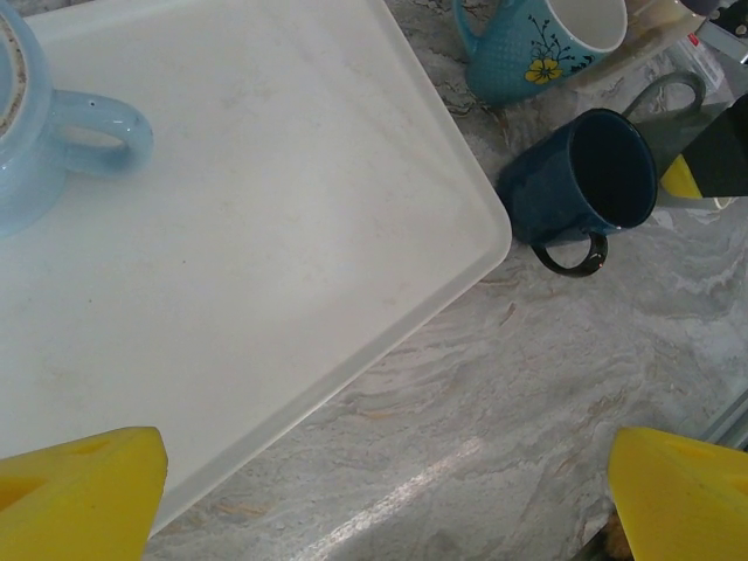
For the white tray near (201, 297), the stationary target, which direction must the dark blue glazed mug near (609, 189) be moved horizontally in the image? left
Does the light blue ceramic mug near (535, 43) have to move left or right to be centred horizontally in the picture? left
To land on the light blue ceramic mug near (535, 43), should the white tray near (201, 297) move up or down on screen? up
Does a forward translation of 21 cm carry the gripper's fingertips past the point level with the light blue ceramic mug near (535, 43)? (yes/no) no
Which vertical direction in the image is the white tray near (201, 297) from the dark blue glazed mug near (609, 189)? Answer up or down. down
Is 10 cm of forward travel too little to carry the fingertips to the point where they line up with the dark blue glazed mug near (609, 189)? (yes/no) yes
